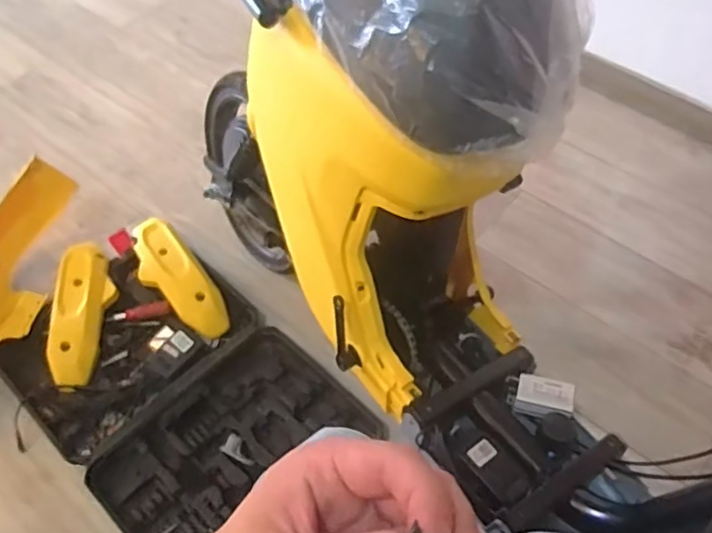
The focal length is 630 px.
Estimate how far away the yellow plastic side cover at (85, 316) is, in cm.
120.3
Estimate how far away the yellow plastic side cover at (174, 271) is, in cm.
124.3
